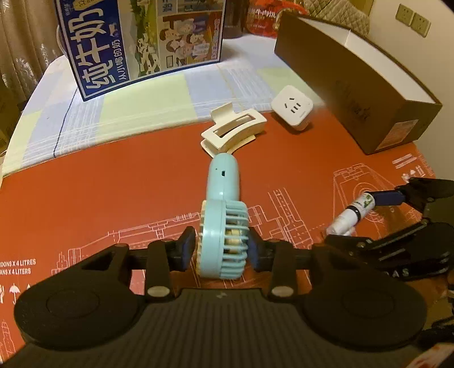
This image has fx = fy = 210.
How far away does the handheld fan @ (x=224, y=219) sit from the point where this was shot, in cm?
Approx. 13.4cm

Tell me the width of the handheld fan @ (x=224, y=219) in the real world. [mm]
Approx. 32mm

